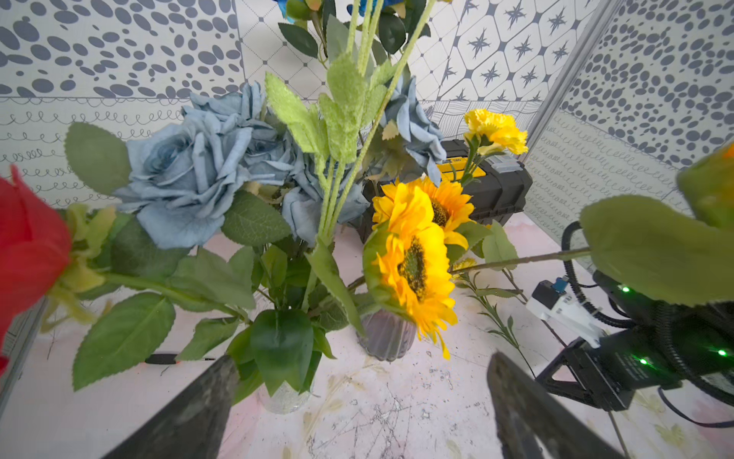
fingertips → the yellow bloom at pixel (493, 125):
260 millimeters.
